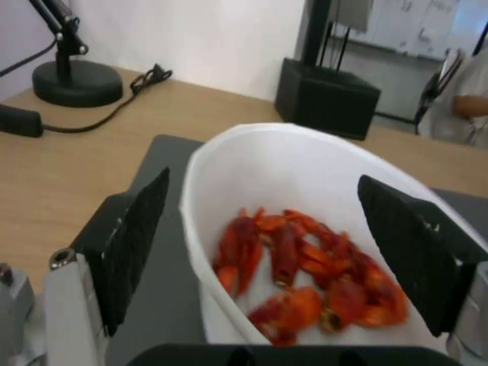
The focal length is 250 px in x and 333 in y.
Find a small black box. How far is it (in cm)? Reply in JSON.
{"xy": [319, 98], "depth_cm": 53.9}
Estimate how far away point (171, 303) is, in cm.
22.4
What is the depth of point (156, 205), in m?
0.12
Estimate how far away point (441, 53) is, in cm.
266.5
